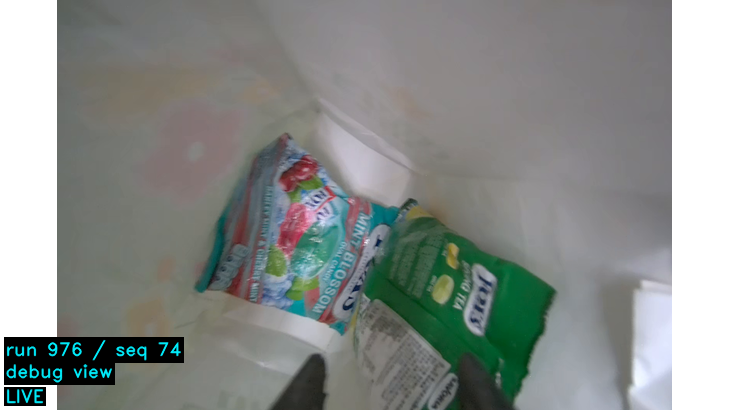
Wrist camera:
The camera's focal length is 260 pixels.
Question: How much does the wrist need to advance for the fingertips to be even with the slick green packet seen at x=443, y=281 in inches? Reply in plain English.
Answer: 1.9 inches from the fingertips.

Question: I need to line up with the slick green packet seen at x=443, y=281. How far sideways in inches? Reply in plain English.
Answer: Best guess: 1.2 inches right.

